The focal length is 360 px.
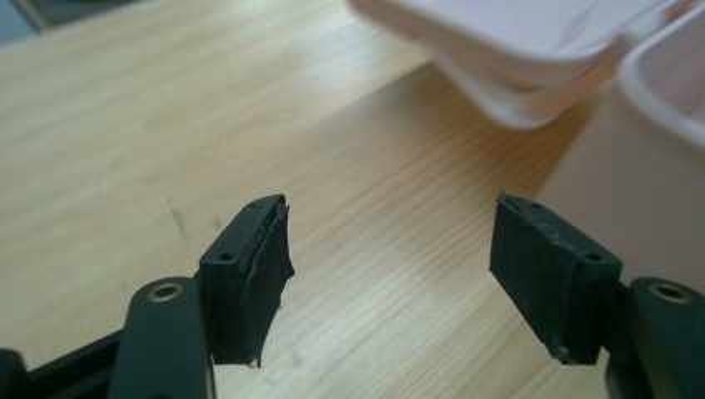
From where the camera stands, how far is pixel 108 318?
0.718 ft

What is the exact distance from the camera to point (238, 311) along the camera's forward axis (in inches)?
2.74

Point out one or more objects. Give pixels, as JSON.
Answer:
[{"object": "lid", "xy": [514, 50]}, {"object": "box wall", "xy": [664, 92]}]

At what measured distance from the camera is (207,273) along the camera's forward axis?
0.068 metres

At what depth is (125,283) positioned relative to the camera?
9.21 inches
